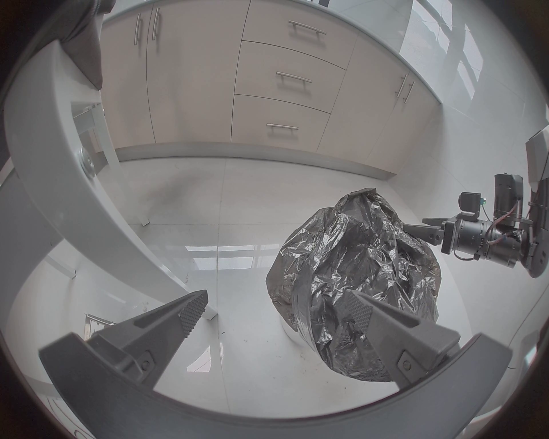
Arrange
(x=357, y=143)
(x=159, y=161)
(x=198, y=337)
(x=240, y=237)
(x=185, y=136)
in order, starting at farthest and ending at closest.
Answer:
(x=357, y=143) > (x=159, y=161) > (x=185, y=136) > (x=240, y=237) > (x=198, y=337)

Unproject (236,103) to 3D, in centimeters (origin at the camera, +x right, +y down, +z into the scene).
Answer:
(-15.9, -49.4, 51.4)

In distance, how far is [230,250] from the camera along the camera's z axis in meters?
0.422

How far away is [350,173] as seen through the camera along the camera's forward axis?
974 millimetres

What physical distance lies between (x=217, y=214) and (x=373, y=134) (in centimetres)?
94.6

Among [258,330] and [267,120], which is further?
[267,120]

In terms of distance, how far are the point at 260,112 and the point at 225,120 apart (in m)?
0.162

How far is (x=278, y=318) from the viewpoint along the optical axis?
12.76 inches

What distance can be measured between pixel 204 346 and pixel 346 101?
3.394 ft

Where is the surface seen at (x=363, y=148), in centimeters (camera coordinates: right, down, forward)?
(54.6, -43.8, 76.8)

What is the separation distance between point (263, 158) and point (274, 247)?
22.32 inches

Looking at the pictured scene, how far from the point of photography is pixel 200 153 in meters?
0.709

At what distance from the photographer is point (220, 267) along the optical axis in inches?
15.01

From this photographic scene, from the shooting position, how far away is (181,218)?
457mm

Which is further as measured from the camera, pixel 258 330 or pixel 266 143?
pixel 266 143

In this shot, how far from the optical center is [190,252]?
15.25 inches

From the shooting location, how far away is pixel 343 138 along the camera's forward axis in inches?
27.97

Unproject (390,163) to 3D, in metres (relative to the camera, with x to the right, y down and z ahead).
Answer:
(0.863, -0.418, 0.880)

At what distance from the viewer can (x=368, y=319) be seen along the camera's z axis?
2.46 inches

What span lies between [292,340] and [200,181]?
0.663 m

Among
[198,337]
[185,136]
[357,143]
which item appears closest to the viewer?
[198,337]

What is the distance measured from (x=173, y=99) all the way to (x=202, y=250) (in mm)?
627

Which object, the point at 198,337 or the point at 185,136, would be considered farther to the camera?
the point at 185,136
